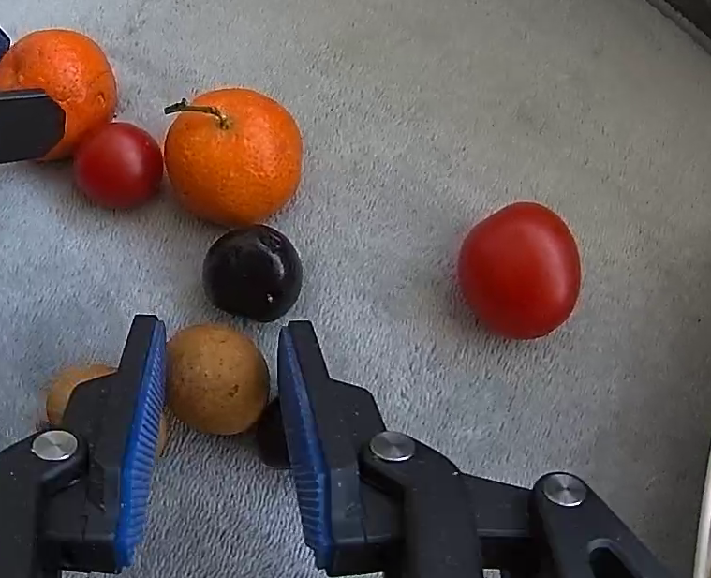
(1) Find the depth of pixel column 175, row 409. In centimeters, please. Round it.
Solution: Roughly 12cm.
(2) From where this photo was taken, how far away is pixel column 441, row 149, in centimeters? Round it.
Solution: It's roughly 17cm from the lens.
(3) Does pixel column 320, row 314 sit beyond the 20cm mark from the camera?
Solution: no
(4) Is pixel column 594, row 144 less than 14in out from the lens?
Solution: yes
